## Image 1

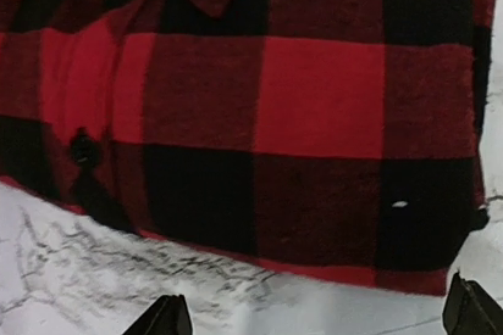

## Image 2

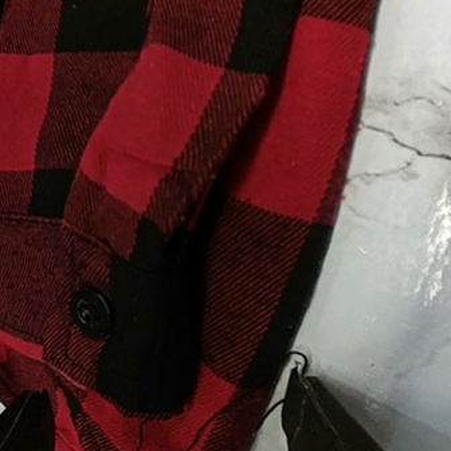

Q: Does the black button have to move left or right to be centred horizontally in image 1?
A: right
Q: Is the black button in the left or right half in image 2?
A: left
